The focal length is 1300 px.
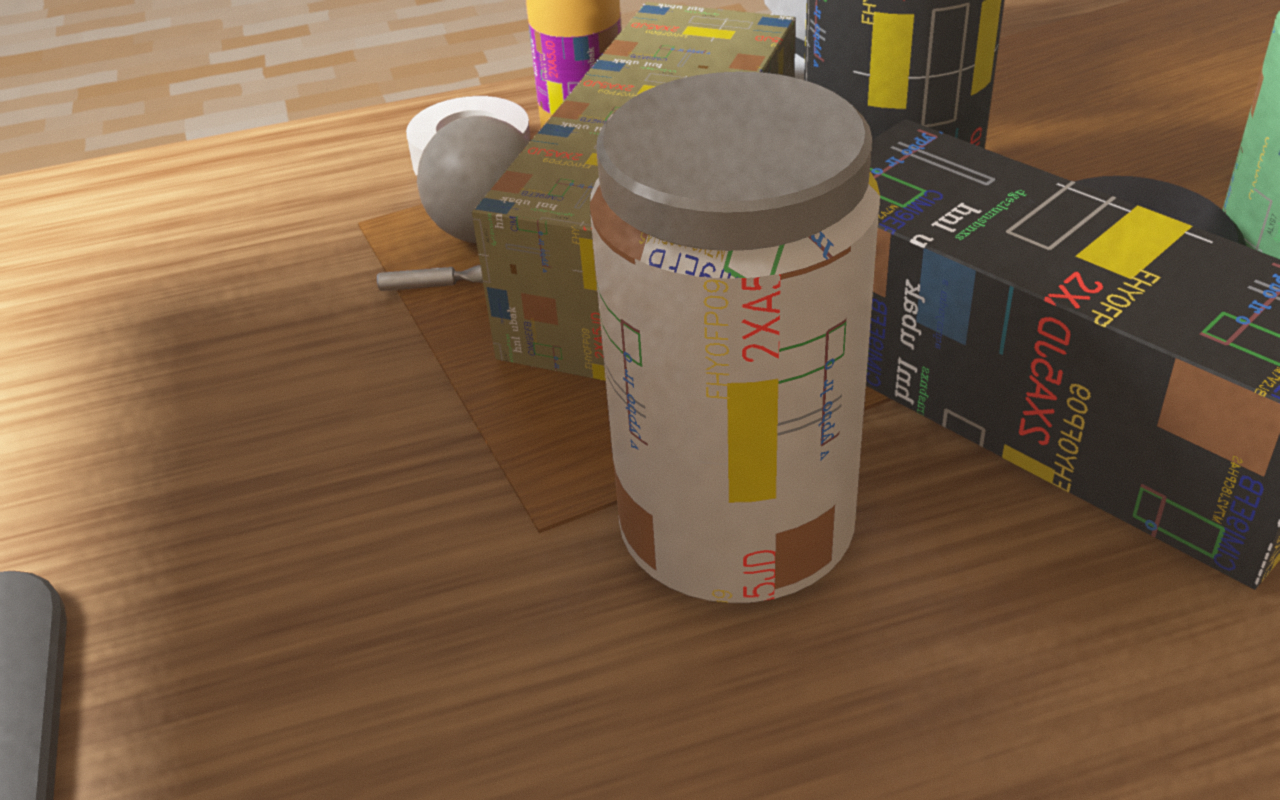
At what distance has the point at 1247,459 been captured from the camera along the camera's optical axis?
39.4 centimetres

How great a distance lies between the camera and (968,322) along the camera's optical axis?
0.448 m

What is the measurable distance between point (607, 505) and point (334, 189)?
0.269 metres

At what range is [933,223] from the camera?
1.494ft

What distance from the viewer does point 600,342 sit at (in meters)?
0.503

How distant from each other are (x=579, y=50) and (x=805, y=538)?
322 mm

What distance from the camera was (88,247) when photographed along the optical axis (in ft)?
2.022

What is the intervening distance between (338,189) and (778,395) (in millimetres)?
355

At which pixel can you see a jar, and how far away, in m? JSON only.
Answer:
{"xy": [735, 327], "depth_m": 0.345}

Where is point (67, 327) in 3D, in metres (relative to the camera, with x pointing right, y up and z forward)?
(-0.251, 0.032, 0.568)

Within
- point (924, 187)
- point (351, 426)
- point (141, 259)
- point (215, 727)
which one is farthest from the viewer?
point (141, 259)

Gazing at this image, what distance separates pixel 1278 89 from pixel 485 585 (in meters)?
0.346

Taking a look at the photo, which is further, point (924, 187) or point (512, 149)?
point (512, 149)

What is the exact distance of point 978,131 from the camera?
542 mm

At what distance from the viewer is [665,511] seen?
0.401m

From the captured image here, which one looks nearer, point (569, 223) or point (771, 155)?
point (771, 155)

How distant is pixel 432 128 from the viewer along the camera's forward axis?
64.3 cm

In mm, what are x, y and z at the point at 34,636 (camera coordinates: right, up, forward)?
(-197, -77, 421)
